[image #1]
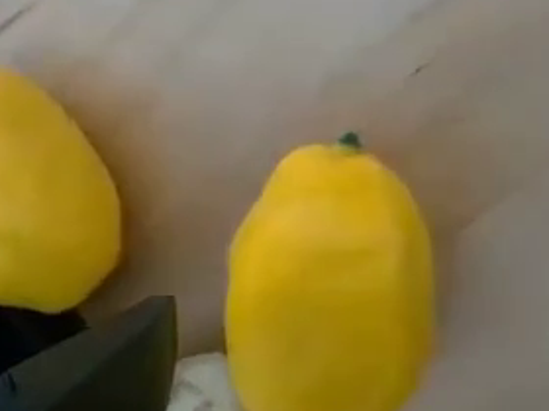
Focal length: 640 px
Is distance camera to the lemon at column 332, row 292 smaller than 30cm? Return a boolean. true
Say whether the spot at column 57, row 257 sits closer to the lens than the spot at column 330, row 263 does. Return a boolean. false
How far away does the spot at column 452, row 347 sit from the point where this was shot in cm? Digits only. 19.1
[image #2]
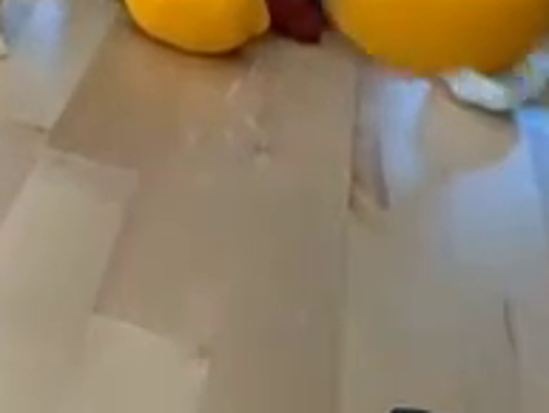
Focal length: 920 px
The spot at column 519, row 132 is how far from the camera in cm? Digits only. 56.1
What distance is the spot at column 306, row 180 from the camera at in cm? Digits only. 46.1
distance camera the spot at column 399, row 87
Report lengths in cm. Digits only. 56.8
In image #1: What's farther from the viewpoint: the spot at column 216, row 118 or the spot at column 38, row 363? spot at column 216, row 118
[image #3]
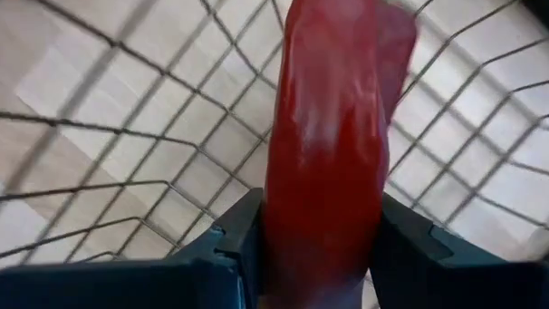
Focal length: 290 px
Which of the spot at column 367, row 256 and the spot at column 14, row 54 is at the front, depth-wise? spot at column 367, row 256
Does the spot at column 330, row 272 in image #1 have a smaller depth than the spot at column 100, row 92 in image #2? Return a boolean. true
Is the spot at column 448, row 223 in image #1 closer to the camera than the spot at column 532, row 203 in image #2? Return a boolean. true
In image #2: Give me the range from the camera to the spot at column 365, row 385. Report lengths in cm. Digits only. 35.7
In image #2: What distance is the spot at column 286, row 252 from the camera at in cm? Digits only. 41.0
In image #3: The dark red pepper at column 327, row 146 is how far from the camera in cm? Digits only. 7.6
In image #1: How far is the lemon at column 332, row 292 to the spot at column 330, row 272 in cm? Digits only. 0.4
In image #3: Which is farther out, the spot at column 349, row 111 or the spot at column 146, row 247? spot at column 146, row 247
